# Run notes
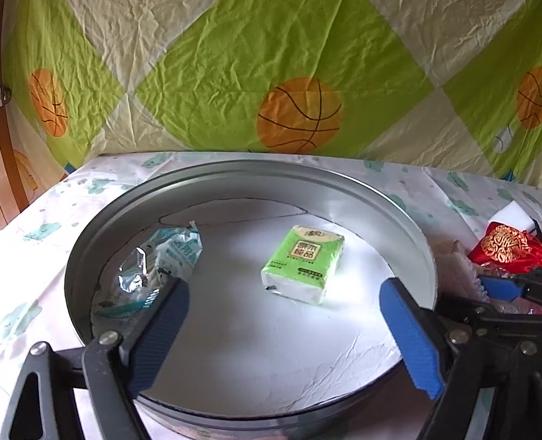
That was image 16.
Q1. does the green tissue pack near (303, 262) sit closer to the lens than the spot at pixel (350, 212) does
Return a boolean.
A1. true

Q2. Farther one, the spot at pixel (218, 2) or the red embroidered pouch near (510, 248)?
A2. the spot at pixel (218, 2)

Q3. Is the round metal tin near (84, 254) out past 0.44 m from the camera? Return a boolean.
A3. false

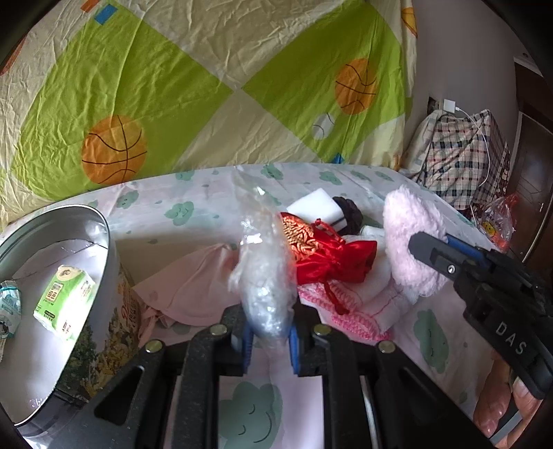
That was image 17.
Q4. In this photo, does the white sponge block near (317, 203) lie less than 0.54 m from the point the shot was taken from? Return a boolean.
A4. true

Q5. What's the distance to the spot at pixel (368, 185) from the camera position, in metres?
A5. ~0.410 m

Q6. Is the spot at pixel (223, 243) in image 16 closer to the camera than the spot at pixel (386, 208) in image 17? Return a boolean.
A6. false

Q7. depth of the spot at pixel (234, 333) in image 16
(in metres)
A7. ~0.186 m

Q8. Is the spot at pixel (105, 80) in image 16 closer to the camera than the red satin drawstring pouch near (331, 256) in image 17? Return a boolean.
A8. false

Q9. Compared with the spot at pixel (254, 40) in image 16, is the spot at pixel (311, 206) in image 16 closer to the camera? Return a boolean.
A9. true

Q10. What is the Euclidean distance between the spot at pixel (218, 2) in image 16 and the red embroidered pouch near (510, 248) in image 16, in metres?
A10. ~0.523 m

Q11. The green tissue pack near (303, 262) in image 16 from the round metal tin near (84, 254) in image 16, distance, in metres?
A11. ~0.176 m

